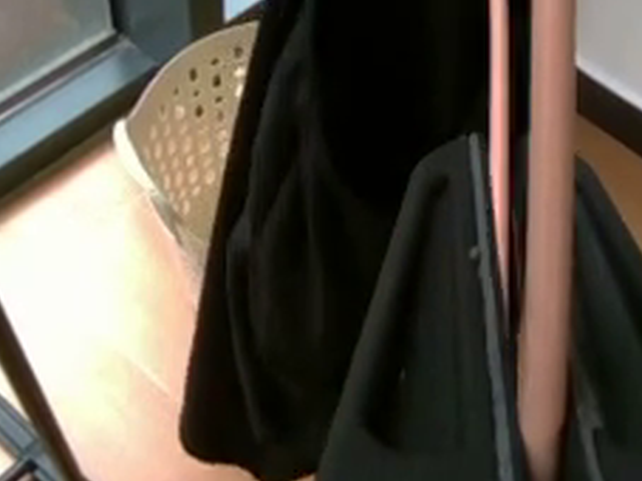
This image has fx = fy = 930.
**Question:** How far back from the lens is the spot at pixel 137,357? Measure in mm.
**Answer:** Approx. 1253 mm.

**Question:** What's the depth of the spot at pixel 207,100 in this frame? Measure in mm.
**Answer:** Approx. 1221 mm.

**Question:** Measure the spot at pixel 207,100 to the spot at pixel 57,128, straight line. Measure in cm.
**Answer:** Approx. 29.7 cm.

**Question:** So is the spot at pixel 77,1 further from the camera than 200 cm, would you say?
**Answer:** No.

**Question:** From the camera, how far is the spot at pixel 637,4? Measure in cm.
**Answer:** Approx. 131.5 cm.

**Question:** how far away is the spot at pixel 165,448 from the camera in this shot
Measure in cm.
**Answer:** Approx. 117.6 cm.

